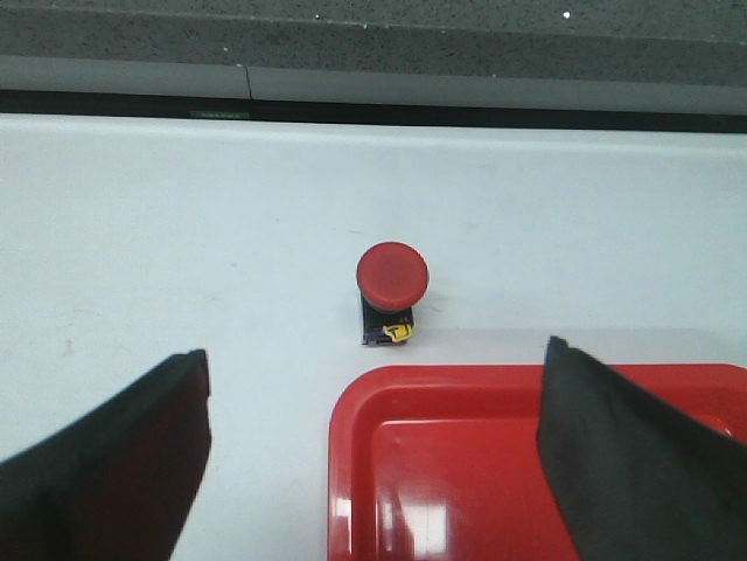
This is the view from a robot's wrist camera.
Operator: how wide the red button is? Reply in plain English.
Robot: roughly 3.6 cm
